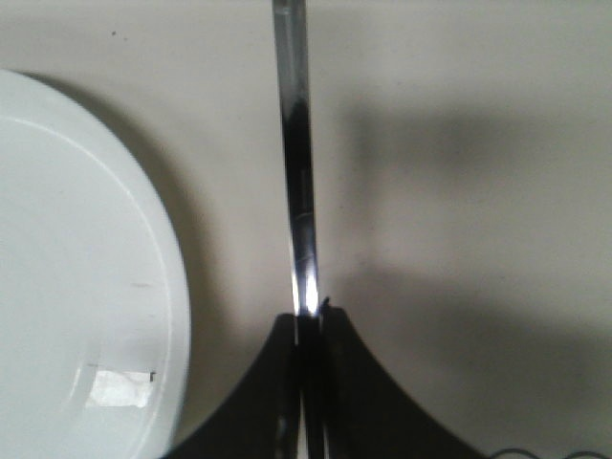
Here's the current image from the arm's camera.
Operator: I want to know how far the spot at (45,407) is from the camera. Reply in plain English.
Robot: In this image, the depth of the spot at (45,407) is roughly 15.9 centimeters.
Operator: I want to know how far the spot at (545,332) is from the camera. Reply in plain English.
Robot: In this image, the depth of the spot at (545,332) is roughly 15.2 centimeters.
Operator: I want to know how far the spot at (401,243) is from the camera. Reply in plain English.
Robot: In this image, the depth of the spot at (401,243) is roughly 16.0 centimeters.
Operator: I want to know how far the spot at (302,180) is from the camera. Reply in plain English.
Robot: In this image, the depth of the spot at (302,180) is roughly 10.0 centimeters.
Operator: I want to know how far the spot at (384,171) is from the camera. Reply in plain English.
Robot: In this image, the depth of the spot at (384,171) is roughly 16.3 centimeters.
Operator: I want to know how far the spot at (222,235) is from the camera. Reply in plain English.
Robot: In this image, the depth of the spot at (222,235) is roughly 16.4 centimeters.
